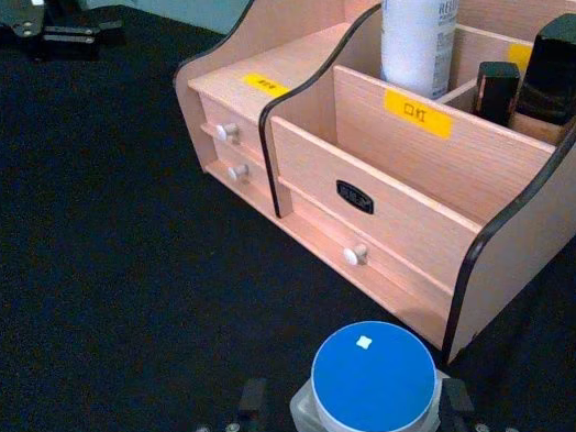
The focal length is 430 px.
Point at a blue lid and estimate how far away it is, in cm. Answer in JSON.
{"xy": [374, 375], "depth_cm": 18.4}
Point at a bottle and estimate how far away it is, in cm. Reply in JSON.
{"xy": [418, 18], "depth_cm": 24.1}
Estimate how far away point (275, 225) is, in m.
0.342
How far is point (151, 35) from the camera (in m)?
0.671
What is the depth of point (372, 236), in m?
0.259
